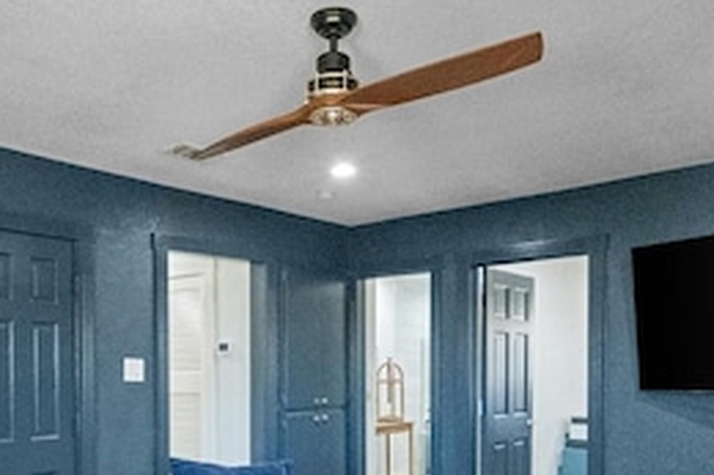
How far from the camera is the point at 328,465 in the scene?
5.46 m

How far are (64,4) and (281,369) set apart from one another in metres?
3.21

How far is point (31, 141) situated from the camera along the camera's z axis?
3690 mm

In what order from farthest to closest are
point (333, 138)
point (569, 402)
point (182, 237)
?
point (569, 402) > point (182, 237) > point (333, 138)

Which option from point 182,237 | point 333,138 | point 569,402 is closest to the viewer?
point 333,138

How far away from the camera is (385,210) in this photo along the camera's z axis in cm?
536

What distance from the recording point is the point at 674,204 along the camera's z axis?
14.7 feet

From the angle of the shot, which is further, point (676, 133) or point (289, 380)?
point (289, 380)

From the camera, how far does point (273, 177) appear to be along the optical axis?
174 inches

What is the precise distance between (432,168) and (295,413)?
6.52 feet

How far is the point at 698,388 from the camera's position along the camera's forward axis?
404 cm

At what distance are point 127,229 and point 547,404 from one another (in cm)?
378

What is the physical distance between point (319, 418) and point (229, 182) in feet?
6.29

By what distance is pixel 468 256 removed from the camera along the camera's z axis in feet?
17.2

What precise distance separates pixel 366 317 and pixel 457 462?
1343 mm

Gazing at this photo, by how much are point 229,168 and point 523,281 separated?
2656 millimetres

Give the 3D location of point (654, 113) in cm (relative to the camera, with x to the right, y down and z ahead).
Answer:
(124, -49, 353)

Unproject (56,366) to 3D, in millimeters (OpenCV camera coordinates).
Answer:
(-1540, 665, 3805)

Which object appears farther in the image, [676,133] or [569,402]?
[569,402]

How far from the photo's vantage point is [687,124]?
3706 mm

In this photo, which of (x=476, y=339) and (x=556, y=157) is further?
(x=476, y=339)

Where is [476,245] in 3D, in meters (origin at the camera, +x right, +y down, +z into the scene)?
(0.76, 0.09, 5.23)

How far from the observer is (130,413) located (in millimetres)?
4103
